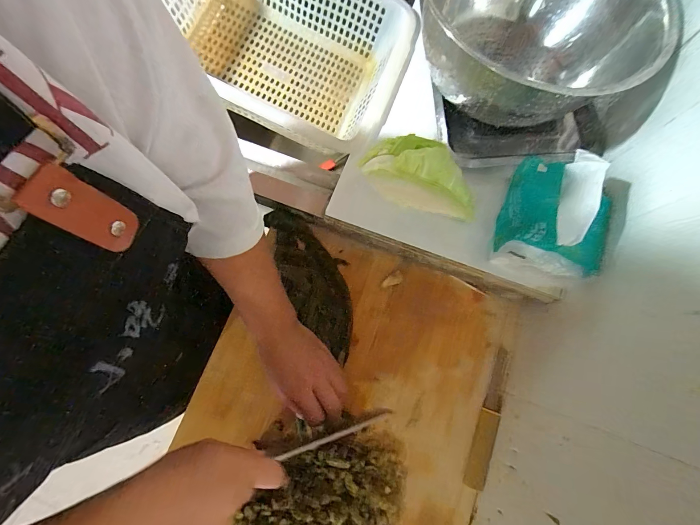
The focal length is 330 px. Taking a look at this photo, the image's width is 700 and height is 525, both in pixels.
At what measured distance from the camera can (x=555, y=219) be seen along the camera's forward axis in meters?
0.336

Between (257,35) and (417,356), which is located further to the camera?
(257,35)

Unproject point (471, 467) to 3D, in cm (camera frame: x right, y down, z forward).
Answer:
(15.3, 25.8, 41.2)

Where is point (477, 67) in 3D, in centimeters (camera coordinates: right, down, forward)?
(12.4, -19.1, 32.1)

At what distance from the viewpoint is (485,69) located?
316 millimetres

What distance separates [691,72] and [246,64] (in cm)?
54.4

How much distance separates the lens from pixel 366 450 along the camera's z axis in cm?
41.7

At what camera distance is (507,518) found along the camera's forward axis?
0.345 m

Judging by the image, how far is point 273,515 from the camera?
1.254 ft

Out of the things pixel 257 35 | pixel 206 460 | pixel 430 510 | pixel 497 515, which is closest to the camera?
pixel 206 460

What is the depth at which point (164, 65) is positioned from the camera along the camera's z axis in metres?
0.215

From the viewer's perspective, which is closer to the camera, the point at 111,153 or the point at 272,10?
the point at 111,153

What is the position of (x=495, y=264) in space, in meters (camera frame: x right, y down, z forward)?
(0.172, 0.003, 0.389)

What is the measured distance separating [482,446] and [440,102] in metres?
0.451

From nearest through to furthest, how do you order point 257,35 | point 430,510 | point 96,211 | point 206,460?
point 96,211
point 206,460
point 430,510
point 257,35

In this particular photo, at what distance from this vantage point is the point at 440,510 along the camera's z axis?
408 mm

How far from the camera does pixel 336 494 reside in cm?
39.3

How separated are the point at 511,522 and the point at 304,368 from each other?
0.266 meters

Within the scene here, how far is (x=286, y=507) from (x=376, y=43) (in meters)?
0.662

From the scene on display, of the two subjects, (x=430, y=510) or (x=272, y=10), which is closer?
(x=430, y=510)

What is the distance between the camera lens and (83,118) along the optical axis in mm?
158

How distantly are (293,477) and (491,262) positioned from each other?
35.3 cm

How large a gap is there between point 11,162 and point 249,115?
38.5cm
